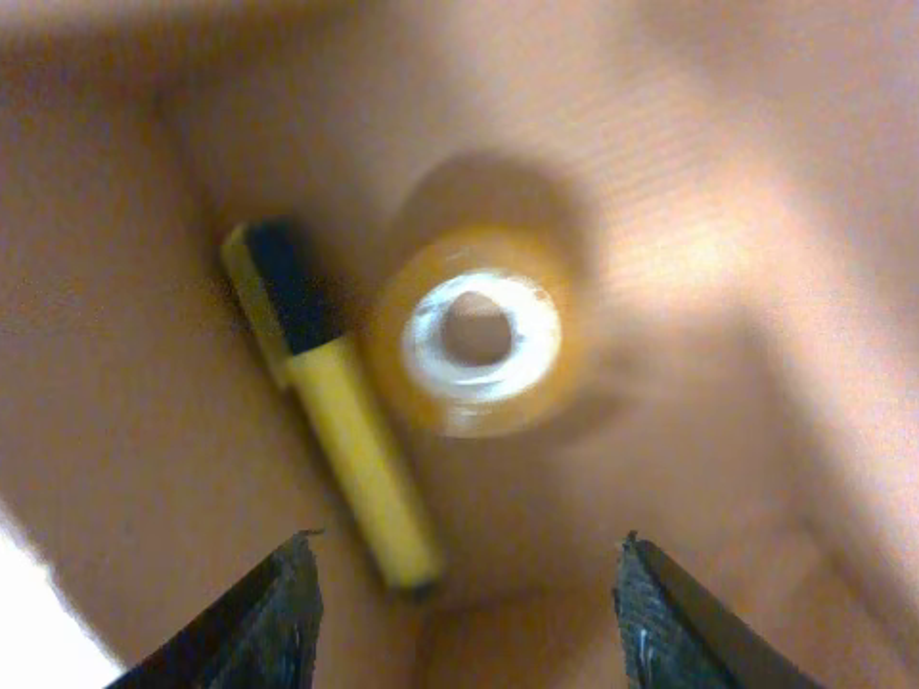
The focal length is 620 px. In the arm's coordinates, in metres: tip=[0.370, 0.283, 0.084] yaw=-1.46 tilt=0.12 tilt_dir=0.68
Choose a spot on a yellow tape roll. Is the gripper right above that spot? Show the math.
Yellow tape roll: at (470, 400)
Going straight down, the gripper lands at: (491, 377)
Offset right in the image ≈ -0.006 m
Offset up in the image ≈ -0.006 m
Image right, in the arm's axes = (cos(yaw), sin(yaw)) = (cos(-1.46), sin(-1.46)) = (0.111, -0.994)
Image up, in the arm's axes = (-sin(yaw), cos(yaw)) = (0.994, 0.111)
Move = offset right · image right + offset up · image up = -0.006 · (0.111, -0.994) + (-0.006) · (0.994, 0.111) = (-0.007, 0.005) m
New position = tip + move = (0.370, 0.283) + (-0.007, 0.005) = (0.363, 0.288) m
Length of the move = √((-0.007)² + 0.005²) = 0.009 m
Lined up (within 0.02 m)? 0.009 < 0.02, so yes
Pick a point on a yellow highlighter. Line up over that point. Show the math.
Yellow highlighter: at (309, 351)
Going straight down, the gripper lands at: (491, 377)
Offset right in the image ≈ -0.049 m
Offset up in the image ≈ 0.008 m
Image right, in the arm's axes = (cos(yaw), sin(yaw)) = (cos(-1.46), sin(-1.46)) = (0.111, -0.994)
Image up, in the arm's axes = (-sin(yaw), cos(yaw)) = (0.994, 0.111)
Move = offset right · image right + offset up · image up = -0.049 · (0.111, -0.994) + 0.008 · (0.994, 0.111) = (0.003, 0.050) m
New position = tip + move = (0.370, 0.283) + (0.003, 0.050) = (0.373, 0.333) m
Length of the move = √(0.003² + 0.050²) = 0.050 m
Lined up already (within 0.02 m)? 0.050 ≥ 0.02, so no
